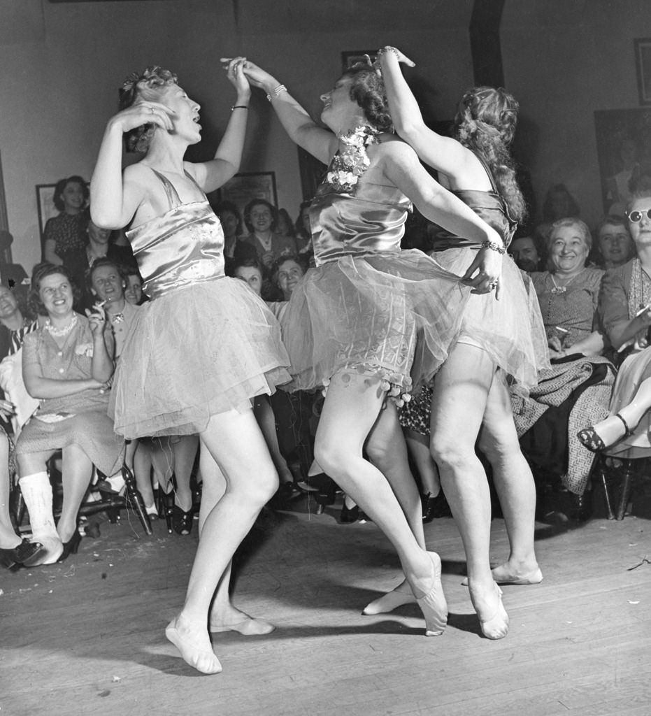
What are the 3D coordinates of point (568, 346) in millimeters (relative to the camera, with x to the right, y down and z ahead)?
(1104, -52, 3746)

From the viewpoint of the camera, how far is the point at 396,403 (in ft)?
8.10

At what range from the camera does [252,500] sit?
2.20 metres

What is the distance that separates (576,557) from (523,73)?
229 centimetres

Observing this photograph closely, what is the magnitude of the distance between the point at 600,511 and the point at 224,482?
176cm

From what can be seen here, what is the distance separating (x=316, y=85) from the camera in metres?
3.88

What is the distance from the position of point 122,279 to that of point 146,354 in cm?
186

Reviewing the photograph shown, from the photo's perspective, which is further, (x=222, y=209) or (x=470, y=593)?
(x=222, y=209)

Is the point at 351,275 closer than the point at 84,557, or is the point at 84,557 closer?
the point at 351,275

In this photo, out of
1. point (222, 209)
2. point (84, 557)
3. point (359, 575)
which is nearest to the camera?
point (359, 575)

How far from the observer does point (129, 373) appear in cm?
235

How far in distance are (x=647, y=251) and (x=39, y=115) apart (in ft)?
9.52

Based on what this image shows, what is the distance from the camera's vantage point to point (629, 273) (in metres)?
3.77

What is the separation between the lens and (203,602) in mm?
2189

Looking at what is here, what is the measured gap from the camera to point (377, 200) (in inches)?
94.6

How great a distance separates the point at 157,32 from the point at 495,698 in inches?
127

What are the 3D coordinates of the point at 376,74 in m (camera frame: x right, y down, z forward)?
(0.15, -0.86, 2.50)

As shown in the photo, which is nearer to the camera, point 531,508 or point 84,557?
point 531,508

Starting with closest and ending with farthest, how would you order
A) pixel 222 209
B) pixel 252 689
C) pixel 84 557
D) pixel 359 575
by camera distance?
pixel 252 689 < pixel 359 575 < pixel 84 557 < pixel 222 209

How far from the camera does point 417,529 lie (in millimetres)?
2578

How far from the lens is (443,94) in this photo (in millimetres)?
3873

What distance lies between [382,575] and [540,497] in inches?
41.1

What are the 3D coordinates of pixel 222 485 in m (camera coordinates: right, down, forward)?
(-0.31, 0.39, 2.52)
